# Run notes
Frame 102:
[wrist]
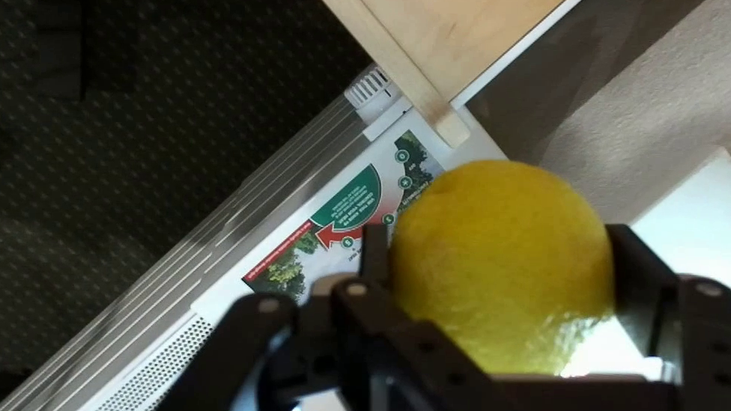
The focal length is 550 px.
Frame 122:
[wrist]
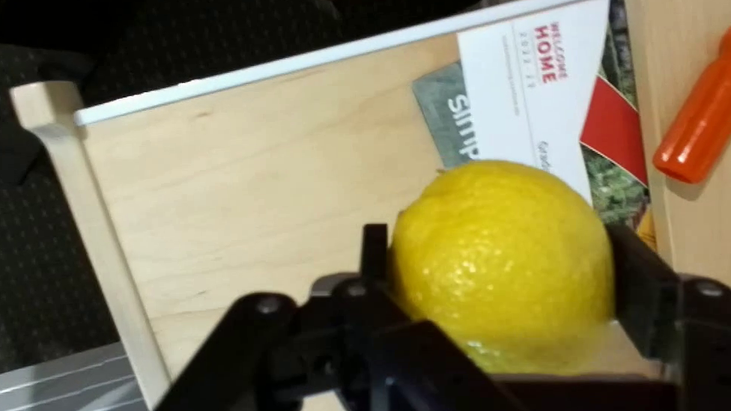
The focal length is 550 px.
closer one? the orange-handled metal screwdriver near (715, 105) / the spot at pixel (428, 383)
the spot at pixel (428, 383)
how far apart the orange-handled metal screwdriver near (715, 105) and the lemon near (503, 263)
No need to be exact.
about 0.23 m
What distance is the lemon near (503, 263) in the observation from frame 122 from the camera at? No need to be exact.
about 0.13 m
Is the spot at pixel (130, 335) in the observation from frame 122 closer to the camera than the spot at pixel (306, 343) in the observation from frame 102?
nope
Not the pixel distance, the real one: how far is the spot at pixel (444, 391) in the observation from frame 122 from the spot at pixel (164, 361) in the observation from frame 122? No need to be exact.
about 0.33 m
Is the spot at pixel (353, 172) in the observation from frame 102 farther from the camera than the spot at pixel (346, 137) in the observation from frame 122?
yep
